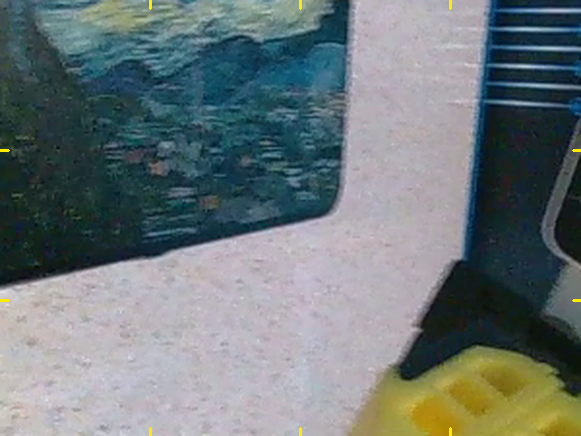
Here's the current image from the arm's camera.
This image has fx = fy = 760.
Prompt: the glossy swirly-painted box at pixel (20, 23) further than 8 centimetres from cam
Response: yes

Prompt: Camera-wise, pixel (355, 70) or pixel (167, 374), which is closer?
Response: pixel (167, 374)

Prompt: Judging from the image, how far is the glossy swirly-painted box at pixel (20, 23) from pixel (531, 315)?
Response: ~15 centimetres

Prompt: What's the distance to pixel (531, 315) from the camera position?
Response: ~20 centimetres

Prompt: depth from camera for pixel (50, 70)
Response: ~20 centimetres

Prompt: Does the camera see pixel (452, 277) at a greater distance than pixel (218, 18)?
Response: no

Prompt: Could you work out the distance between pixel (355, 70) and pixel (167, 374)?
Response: ~25 centimetres

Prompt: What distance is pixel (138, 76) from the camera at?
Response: ~23 centimetres

